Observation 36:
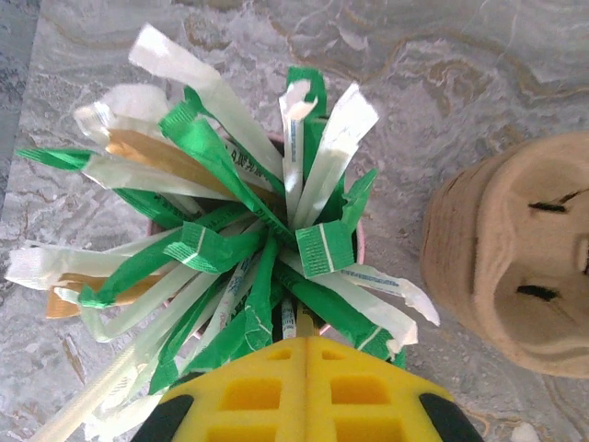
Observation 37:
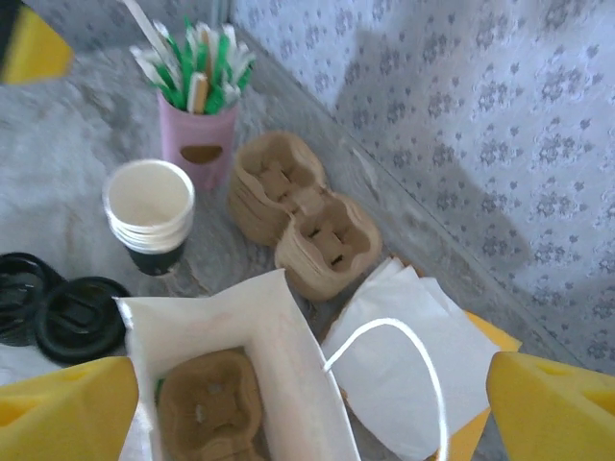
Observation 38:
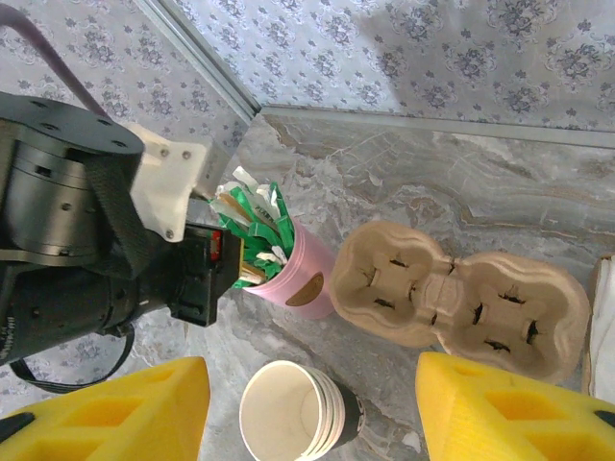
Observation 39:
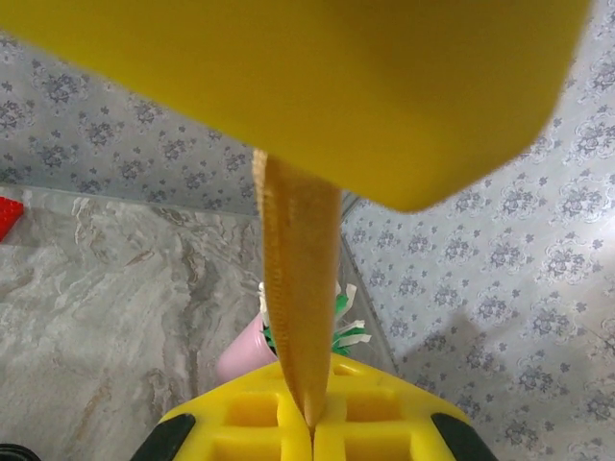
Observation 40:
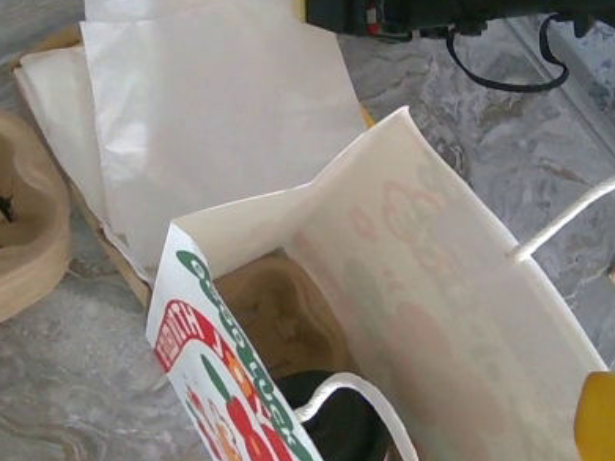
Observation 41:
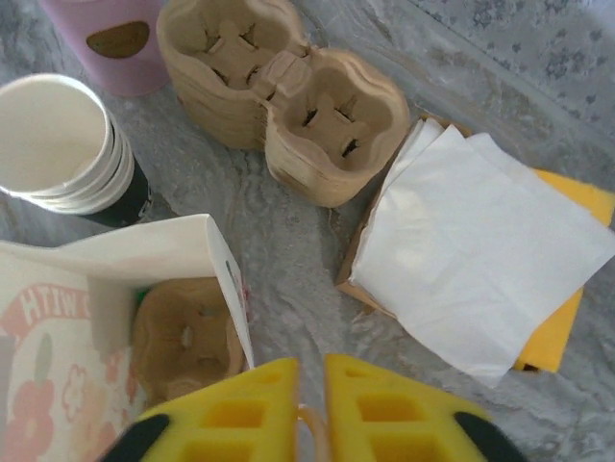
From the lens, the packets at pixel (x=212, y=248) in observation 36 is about 4 inches away.
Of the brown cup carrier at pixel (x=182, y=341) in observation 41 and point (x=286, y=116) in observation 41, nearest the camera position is point (x=286, y=116) in observation 41.
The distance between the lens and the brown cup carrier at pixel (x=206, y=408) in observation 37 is 17 inches.
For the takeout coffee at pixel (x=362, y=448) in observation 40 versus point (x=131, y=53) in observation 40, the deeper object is point (x=131, y=53) in observation 40.
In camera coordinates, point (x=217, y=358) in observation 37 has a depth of 17 inches.
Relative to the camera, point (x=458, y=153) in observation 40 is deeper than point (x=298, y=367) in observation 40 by 6 inches.
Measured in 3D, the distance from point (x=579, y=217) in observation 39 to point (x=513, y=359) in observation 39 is 9 inches.
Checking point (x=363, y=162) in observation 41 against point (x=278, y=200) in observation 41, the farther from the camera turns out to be point (x=278, y=200) in observation 41.
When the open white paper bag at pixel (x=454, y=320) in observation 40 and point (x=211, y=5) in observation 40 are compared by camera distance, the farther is point (x=211, y=5) in observation 40.
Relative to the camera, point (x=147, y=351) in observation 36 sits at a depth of 5 inches.
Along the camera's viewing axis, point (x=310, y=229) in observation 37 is 19 inches out.
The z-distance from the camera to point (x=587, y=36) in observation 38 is 15 inches.
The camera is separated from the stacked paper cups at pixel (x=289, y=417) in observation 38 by 16 inches.
